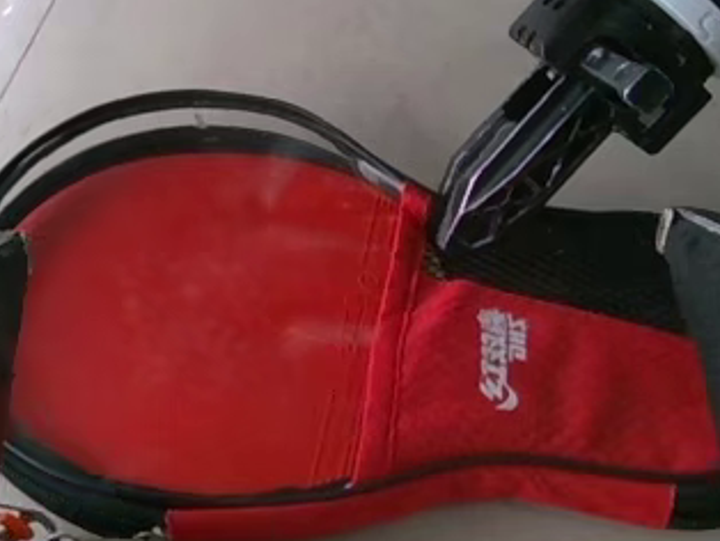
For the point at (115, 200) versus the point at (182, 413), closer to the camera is the point at (182, 413).
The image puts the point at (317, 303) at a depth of 29.6 centimeters.
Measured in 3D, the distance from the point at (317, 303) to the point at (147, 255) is 6.1 centimeters.
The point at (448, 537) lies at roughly 26.3 centimeters from the camera.
